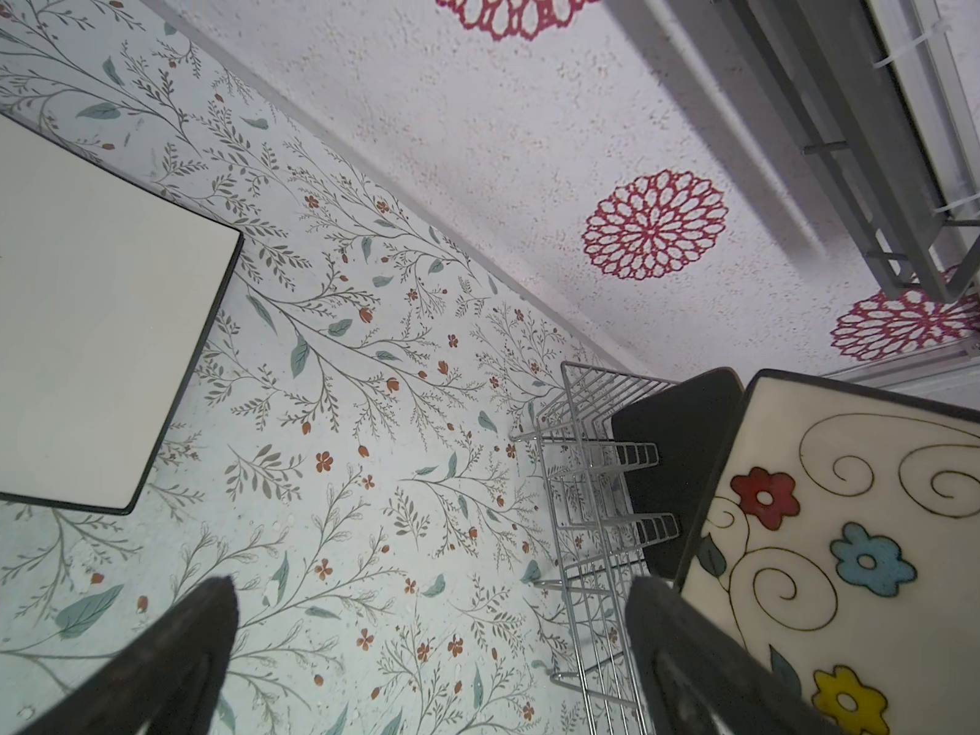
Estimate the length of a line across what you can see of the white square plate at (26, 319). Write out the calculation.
Actual size ≈ 23.2 cm
Edges: (5, 499), (60, 146)
Size in pixels = √((60 - 5)² + (499 - 146)²) = 357 px
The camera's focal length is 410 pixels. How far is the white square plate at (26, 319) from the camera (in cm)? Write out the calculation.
Distance = focal length × actual size / size in pixels = 410 × 23.2 / 357 = 26.6 cm
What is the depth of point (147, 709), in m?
0.07
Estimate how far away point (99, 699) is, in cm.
6.1
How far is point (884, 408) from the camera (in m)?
0.26
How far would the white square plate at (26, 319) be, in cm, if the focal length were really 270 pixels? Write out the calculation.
Distance = focal length × actual size / size in pixels = 270 × 23.2 / 357 = 17.5 cm
